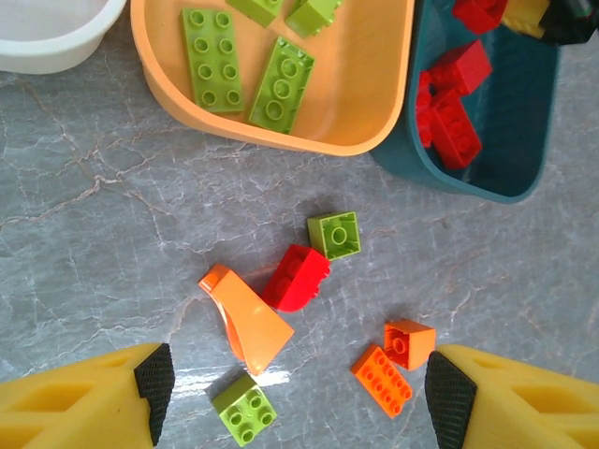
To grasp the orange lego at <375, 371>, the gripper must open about 0.030 m.
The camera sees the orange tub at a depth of 0.269 m.
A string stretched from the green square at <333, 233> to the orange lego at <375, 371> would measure 0.129 m.
